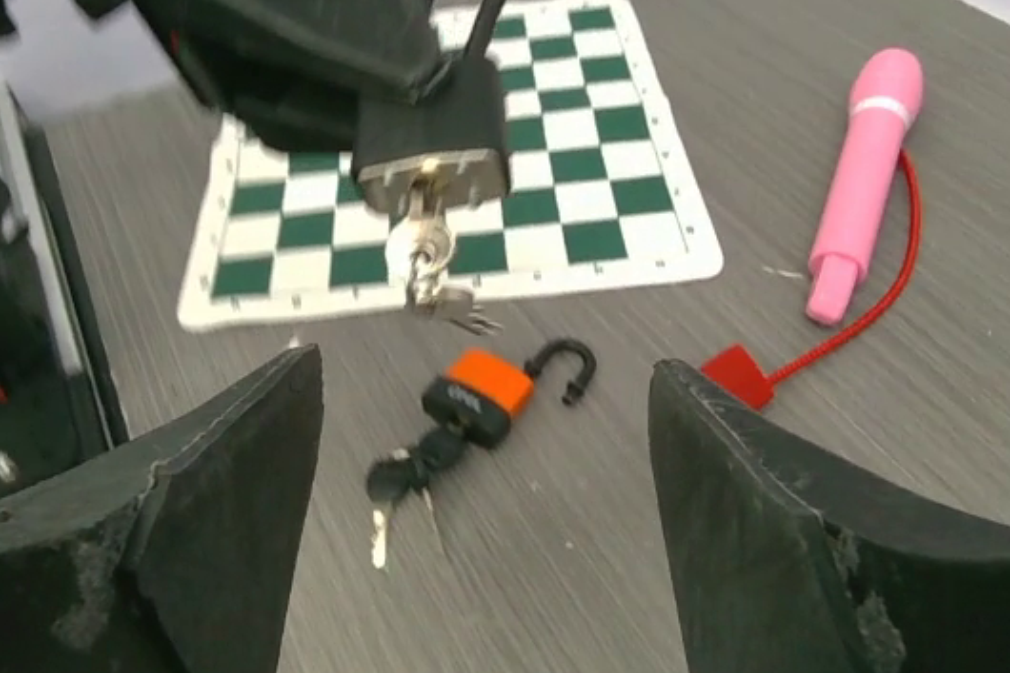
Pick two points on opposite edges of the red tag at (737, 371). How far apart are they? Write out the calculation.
Actual size ≈ 3.5 cm
Opposite edges: (716, 355), (771, 399)
Size in the image = sqrt((771 - 716)^2 + (399 - 355)^2) = 70 px
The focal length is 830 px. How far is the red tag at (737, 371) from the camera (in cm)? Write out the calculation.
Depth = focal length * actual size / size in the image = 830 * 3.5 / 70 = 41.5 cm
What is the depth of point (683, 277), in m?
0.49
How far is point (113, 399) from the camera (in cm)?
46.7
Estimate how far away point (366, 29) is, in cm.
18.7
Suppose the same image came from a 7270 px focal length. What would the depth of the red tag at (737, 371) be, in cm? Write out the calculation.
Depth = focal length * actual size / size in the image = 7270 * 3.5 / 70 = 363.5 cm
